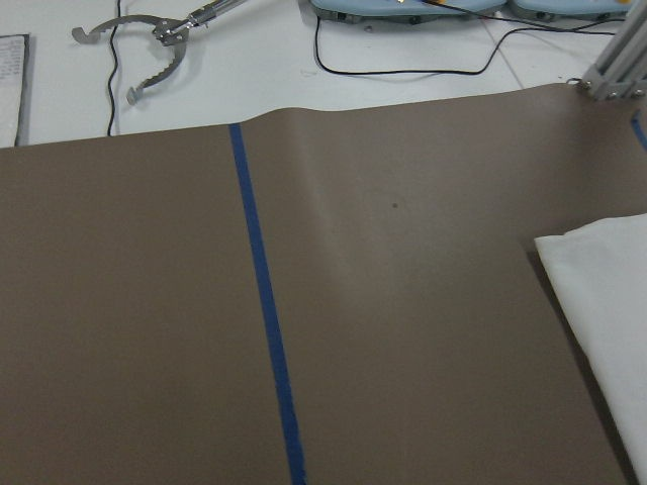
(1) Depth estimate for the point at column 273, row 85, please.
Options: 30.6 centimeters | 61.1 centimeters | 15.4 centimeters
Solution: 61.1 centimeters
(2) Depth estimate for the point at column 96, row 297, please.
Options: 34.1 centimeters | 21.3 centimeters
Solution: 34.1 centimeters
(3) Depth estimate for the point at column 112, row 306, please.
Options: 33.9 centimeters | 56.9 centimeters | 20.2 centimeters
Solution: 33.9 centimeters
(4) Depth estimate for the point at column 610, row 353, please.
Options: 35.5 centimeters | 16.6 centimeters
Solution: 35.5 centimeters
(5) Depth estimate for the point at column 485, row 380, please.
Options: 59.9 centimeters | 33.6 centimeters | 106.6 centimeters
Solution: 33.6 centimeters
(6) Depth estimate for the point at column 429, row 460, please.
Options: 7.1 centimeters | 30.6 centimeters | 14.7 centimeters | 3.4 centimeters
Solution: 30.6 centimeters
